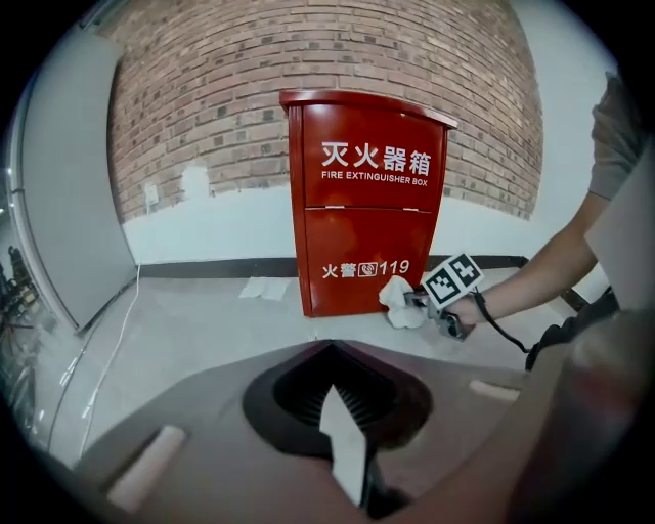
From where the camera sits, does the spot at pixel x=434, y=188 lie nearer than the spot at pixel x=296, y=291? -> Yep
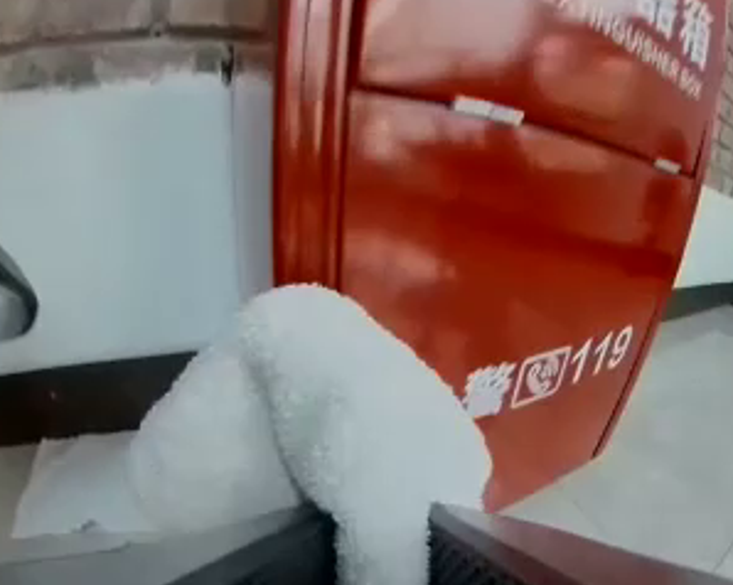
From where the camera sits, does the spot at pixel x=212, y=129 lie nearer than the cloth located at x=320, y=419? -> Nope
